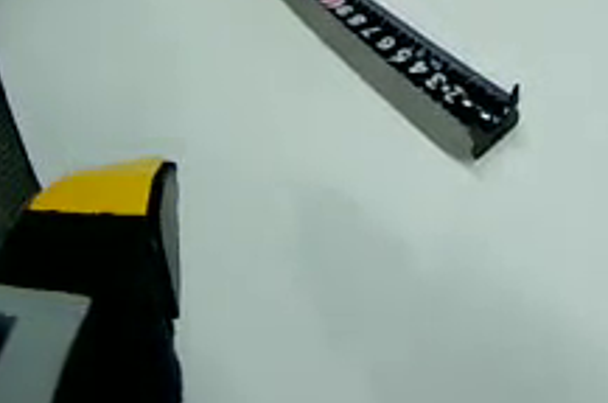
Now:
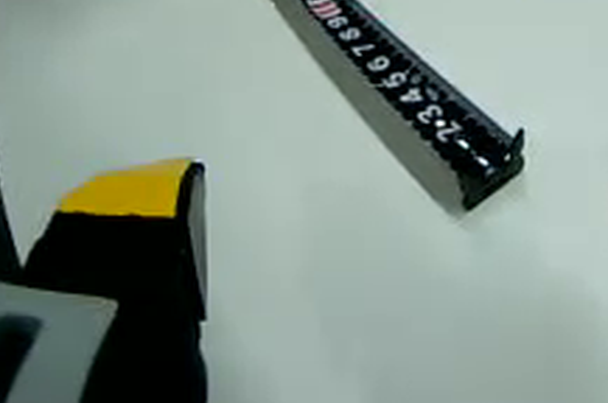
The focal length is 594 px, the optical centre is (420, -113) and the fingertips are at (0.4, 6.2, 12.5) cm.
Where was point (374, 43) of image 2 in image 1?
[379, 25]
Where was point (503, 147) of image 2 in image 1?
[502, 103]
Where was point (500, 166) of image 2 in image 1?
[501, 118]
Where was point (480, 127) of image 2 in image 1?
[480, 88]
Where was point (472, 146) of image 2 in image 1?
[475, 104]
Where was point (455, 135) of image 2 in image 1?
[459, 97]
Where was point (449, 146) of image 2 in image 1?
[456, 106]
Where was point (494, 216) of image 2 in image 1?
[500, 162]
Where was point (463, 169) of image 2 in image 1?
[471, 122]
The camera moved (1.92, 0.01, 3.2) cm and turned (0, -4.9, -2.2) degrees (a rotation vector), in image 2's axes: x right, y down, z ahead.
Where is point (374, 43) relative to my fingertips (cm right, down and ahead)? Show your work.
Match in image 1: (379, 25)
Lens distortion: small
Corrected for the turn = (379, 25) rotated by (0, 4.9, 2.2) degrees = (425, 24)
Parallax in x = 425 - 374 = 51 px
Pixels from centre = 425 - 420 = 5 px
Depth = (focal length · move right - pixels from centre · move ahead) / parallax = (594 · 1.92 - 5 · 3.2) / 51 = (1140.48 - 16) / 51 = 1124.48 / 51 = 22.0 cm
Right of the camera ≈ -1.8 cm
Down from the camera ≈ 6.0 cm
Offset = (right, down, depth) - fingertips = (-1.8, 6.0, 22.0) - (0.4, 6.2, 12.5) = (-2.2, -0.2, 9.5) cm
Between the fingers? no
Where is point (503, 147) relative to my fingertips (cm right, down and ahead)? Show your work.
Match in image 1: (502, 103)
Lens distortion: large, but it mostly cancels out here
Corrected for the turn = (502, 103) rotated by (0, 4.9, 2.2) degrees = (546, 110)
Parallax in x = 546 - 503 = 43 px
Pixels from centre = 546 - 420 = 126 px
Depth = (focal length · move right - pixels from centre · move ahead) / parallax = (594 · 1.92 - 126 · 3.2) / 43 = (1140.48 - 403.2) / 43 = 737.28 / 43 = 17.1 cm
Right of the camera ≈ 2.6 cm
Down from the camera ≈ 8.1 cm
Offset = (right, down, depth) - fingertips = (2.6, 8.1, 17.1) - (0.4, 6.2, 12.5) = (2.2, 1.9, 4.6) cm
Between the fingers? no
